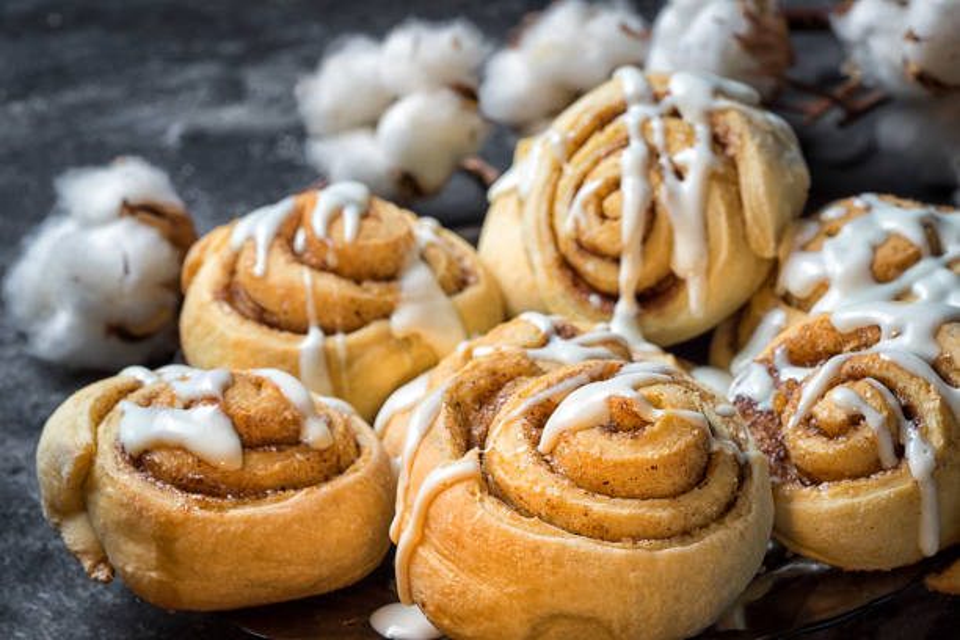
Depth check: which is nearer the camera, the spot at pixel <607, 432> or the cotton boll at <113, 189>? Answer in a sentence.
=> The spot at pixel <607, 432> is closest.
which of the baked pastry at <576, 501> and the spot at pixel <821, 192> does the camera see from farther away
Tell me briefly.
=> The spot at pixel <821, 192>, I'd say.
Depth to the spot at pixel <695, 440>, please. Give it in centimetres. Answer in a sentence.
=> That's 39.6 cm.
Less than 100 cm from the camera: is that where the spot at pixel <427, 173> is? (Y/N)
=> Y
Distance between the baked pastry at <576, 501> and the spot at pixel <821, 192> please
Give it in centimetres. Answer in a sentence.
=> The distance is about 22.3 cm.
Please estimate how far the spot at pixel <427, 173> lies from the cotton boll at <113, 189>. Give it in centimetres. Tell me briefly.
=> ~10.6 cm
